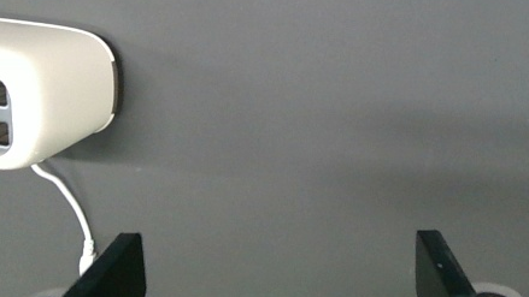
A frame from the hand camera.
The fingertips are 41.3 cm off the work surface.
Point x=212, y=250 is 0.0 cm above the work surface.
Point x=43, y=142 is 14.3 cm above the work surface.
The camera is 55.7 cm above the work surface.
